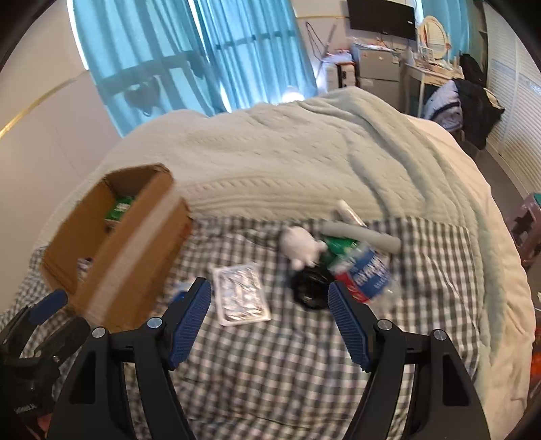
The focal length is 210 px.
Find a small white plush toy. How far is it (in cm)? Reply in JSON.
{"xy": [299, 246], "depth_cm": 28.5}
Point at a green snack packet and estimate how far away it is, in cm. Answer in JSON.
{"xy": [122, 203], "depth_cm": 37.1}
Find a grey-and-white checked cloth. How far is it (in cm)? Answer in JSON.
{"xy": [280, 378], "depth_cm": 20.2}
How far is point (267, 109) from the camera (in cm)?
63.6
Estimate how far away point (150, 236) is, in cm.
27.8
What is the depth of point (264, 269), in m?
0.320
